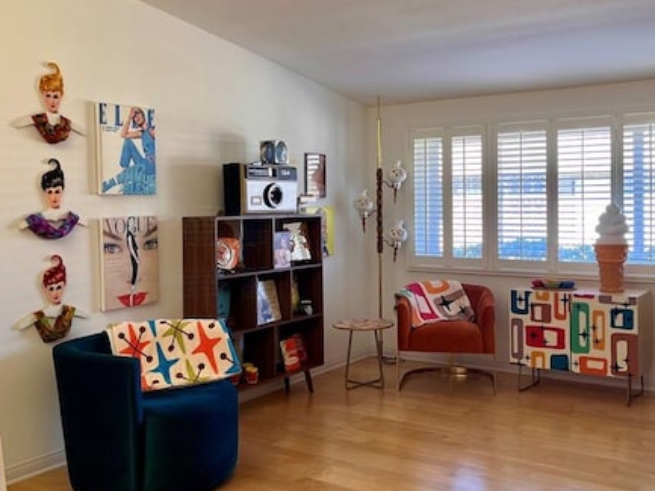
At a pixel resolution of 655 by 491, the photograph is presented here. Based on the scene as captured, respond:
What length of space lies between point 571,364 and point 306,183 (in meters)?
2.39

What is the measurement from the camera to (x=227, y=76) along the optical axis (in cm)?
484

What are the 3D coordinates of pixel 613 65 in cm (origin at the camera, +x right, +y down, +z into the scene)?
(196, -123, 470)

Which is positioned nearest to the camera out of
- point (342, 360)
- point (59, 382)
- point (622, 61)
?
point (59, 382)

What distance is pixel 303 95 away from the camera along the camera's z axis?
5.57m

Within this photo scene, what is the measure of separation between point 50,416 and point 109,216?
1120 millimetres

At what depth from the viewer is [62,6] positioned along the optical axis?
3.76 m

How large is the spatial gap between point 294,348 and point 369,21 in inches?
94.4

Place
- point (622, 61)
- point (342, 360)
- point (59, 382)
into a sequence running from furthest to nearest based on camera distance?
point (342, 360) > point (622, 61) > point (59, 382)

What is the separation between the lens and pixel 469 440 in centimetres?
412

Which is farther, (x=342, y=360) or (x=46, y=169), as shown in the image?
(x=342, y=360)

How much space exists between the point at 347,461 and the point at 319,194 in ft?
8.09

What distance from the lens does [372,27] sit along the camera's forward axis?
4327 millimetres

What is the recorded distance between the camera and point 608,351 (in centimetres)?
482

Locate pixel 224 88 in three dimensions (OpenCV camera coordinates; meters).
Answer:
(-0.71, -1.08, 4.82)

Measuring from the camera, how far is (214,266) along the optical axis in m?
4.46

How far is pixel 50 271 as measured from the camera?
148 inches

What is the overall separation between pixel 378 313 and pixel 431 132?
1.69 metres

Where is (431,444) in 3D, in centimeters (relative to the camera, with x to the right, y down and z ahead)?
(60, 114, 406)

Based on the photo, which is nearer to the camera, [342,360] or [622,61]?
[622,61]

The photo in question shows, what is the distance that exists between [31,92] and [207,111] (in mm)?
1284

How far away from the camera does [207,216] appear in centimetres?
451

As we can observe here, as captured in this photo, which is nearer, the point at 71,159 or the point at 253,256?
the point at 71,159
